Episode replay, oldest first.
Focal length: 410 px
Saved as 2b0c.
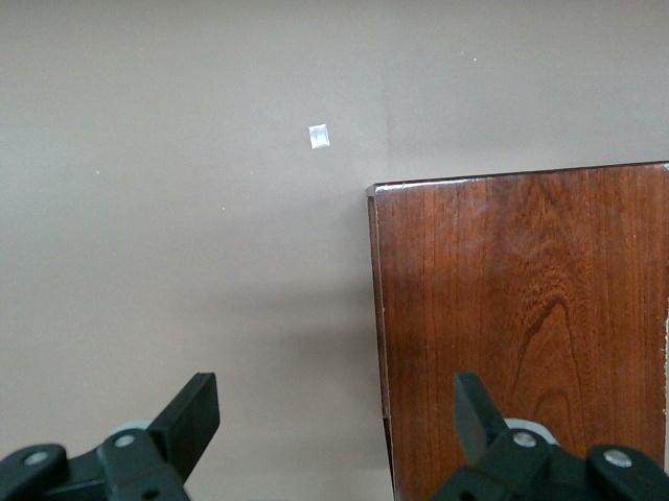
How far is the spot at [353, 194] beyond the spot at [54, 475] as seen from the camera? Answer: approx. 18.2 inches
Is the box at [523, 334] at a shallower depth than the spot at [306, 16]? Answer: yes
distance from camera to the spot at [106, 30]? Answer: approx. 21.3 inches
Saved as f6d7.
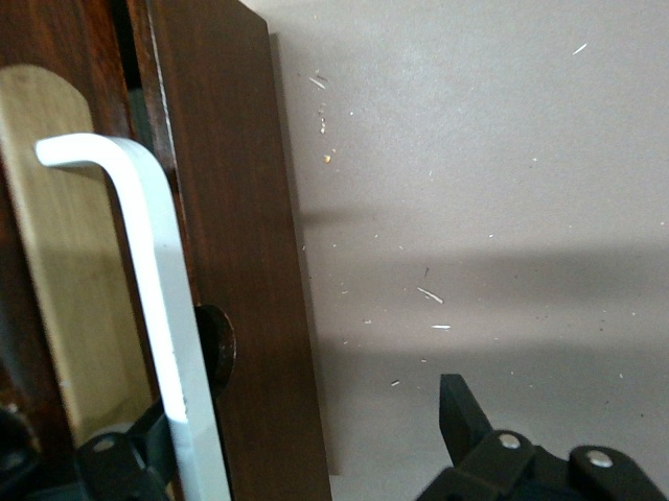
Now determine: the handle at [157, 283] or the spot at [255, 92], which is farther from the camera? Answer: the spot at [255, 92]
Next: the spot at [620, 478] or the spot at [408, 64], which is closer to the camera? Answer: the spot at [620, 478]
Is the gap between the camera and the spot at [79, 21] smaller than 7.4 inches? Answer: yes
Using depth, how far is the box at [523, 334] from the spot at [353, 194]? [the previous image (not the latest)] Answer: approx. 11.4 inches
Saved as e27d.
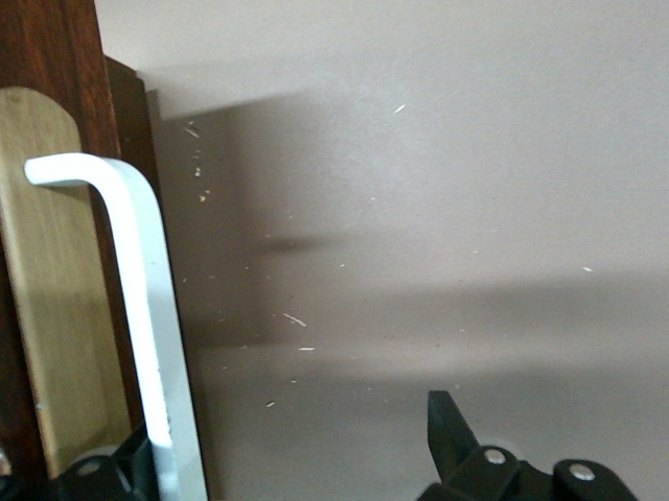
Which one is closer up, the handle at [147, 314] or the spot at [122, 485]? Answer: the spot at [122, 485]
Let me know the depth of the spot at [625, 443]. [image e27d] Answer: approx. 9.4 inches
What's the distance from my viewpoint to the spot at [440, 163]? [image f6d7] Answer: approx. 9.1 inches
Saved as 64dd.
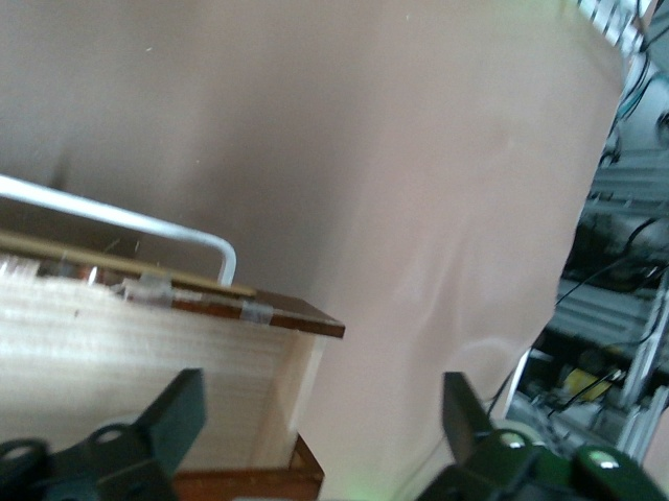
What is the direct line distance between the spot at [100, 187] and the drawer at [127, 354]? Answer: approx. 6.6 inches
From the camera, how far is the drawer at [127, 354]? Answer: approx. 11.5 inches
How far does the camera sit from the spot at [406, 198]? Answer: approx. 20.7 inches
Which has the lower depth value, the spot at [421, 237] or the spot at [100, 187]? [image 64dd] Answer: the spot at [100, 187]
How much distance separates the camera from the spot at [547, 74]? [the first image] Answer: approx. 21.0 inches
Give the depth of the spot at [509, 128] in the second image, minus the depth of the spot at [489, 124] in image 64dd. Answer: -13.8 inches
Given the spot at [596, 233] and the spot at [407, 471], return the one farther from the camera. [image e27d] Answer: the spot at [407, 471]
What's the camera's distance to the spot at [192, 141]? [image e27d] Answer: approx. 10.8 inches
